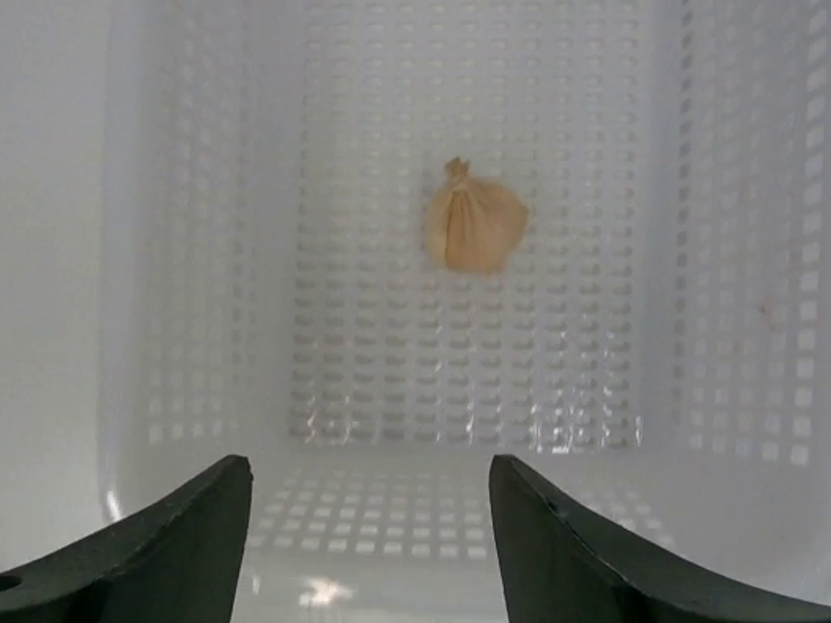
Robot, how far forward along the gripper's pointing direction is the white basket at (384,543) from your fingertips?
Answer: 2.3 centimetres.
